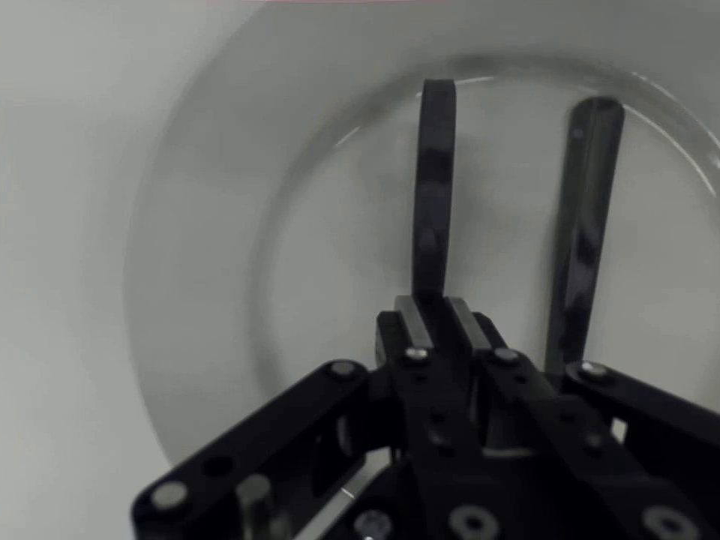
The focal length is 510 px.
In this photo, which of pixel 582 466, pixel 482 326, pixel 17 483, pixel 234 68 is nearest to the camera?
pixel 582 466

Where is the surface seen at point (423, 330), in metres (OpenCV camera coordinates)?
(0.017, 0.017, 0.143)

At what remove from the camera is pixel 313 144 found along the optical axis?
0.186m

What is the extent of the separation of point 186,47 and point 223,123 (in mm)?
31

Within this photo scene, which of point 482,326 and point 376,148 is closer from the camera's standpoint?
point 482,326

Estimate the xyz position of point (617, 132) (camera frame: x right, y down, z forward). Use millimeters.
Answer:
(87, -47, 180)

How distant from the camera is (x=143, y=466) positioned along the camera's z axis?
211mm

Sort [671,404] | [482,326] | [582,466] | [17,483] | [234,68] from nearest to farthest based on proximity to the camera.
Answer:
1. [582,466]
2. [671,404]
3. [482,326]
4. [234,68]
5. [17,483]

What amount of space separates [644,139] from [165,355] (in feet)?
0.622

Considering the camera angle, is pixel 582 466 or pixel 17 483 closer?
pixel 582 466

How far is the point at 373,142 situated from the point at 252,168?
4.5 cm

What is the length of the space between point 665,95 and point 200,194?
6.54 inches

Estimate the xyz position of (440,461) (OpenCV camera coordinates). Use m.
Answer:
(0.013, 0.031, 0.084)

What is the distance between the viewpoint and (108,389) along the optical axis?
20.5 centimetres

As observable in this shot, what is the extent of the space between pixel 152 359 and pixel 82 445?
0.201 feet

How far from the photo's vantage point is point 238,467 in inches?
3.42

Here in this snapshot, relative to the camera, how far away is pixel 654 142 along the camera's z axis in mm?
187

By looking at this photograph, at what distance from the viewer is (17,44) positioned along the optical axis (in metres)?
0.181

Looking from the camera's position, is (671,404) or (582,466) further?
(671,404)

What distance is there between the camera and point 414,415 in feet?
0.318

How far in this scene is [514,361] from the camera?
0.125 meters

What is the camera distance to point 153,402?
190 mm

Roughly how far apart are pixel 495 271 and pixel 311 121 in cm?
8.6
